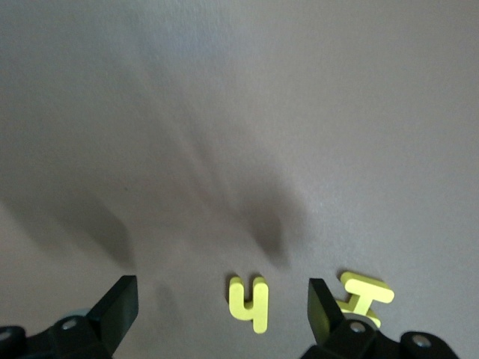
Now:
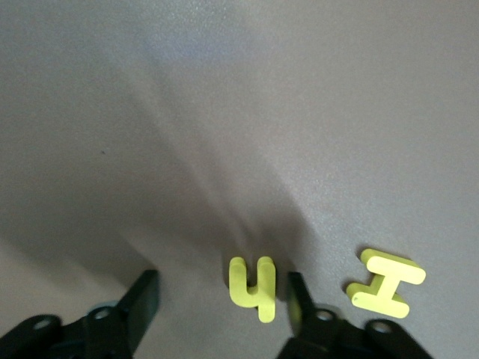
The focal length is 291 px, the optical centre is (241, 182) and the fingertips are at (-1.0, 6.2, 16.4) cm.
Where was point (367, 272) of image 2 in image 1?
[345, 292]
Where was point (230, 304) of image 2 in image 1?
[229, 317]
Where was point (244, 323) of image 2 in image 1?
[241, 333]
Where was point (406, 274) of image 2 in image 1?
[378, 294]
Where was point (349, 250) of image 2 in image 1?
[331, 273]
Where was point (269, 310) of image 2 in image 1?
[262, 323]
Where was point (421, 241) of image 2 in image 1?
[392, 266]
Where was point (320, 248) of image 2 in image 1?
[306, 270]
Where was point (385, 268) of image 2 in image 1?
[361, 288]
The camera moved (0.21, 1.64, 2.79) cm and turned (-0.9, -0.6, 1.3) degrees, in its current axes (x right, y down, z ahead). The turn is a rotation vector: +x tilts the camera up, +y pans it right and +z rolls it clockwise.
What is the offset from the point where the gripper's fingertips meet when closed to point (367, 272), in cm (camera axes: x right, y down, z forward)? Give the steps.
In image 1: (345, 292)
Lens distortion: small
With the camera's turn undone = (345, 292) rotated by (0.9, 0.6, -1.3) degrees = (350, 285)
Disparity in x = 350 − 367 = -17 px
Pixels from centre = 350 − 241 = 109 px
Depth = (focal length × move right − pixels from centre × move ahead) ÷ disparity = (291 × 0.21 − 109 × 2.79) ÷ (-17) = (61.11 − 304.11) ÷ (-17) = -243 ÷ (-17) = 14.3 cm
Right of the camera = (x − centre x) × depth ÷ focal length = (367 − 241) × 14.3 ÷ 291 = 6.2 cm
Down from the camera = (y − centre y) × depth ÷ focal length = (272 − 182) × 14.3 ÷ 291 = 4.4 cm
From the fingertips = (right, down, depth) − fingertips = (6.2, 4.4, 14.3) − (-1.0, 6.2, 16.4) = (7.2, -1.8, -2.1) cm
If I closed now, would that point be between the fingertips? no
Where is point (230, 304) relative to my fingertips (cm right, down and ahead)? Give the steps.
In image 1: (229, 317)
Lens distortion: small
With the camera's turn undone = (229, 317) rotated by (0.9, 0.6, -1.3) degrees = (235, 312)
Disparity in y = 312 − 304 = 8 px, too small to triangulate
Estimated depth ≈ 15.3 cm
Right of the camera = (x − centre x) × depth ÷ focal length = (230 − 241) × 15.3 ÷ 291 = -0.6 cm
Down from the camera = (y − centre y) × depth ÷ focal length = (304 − 182) × 15.3 ÷ 291 = 6.4 cm
From the fingertips = (right, down, depth) − fingertips = (-0.6, 6.4, 15.3) − (-1.0, 6.2, 16.4) = (0.4, 0.2, -1.1) cm
If I closed now, would that point be between the fingertips? yes
